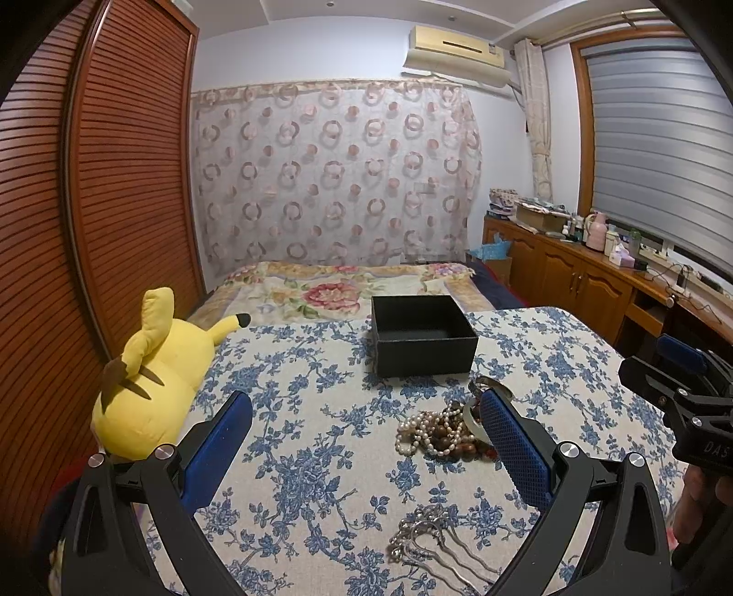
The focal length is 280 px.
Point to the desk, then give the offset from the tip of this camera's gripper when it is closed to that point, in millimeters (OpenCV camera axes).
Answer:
[293, 367], offset (-99, 41, 242)

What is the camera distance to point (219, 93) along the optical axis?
146.3 cm

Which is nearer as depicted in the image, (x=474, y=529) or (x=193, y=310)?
(x=474, y=529)

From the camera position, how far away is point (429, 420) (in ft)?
0.858

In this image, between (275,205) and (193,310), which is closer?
(193,310)

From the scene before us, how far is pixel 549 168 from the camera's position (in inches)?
66.44

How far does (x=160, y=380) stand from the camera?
461mm

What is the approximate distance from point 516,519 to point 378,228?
2.168 m

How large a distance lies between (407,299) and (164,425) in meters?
0.498

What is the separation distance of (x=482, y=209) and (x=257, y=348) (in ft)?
7.693

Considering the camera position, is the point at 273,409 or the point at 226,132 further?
the point at 226,132

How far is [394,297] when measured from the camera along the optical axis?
43.7cm

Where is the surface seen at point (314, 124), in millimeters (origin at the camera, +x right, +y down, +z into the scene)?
(-389, -1399, 1738)

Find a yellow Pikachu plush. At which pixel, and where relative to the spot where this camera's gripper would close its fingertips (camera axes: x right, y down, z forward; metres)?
(151,381), offset (-0.438, 0.107, 0.311)

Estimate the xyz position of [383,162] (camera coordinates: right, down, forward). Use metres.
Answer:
(0.129, -1.141, 1.939)

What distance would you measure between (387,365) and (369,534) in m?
0.204

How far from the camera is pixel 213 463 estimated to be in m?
0.071

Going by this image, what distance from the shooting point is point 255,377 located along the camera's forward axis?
0.351 meters

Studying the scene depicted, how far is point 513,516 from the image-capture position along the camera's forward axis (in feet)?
0.569
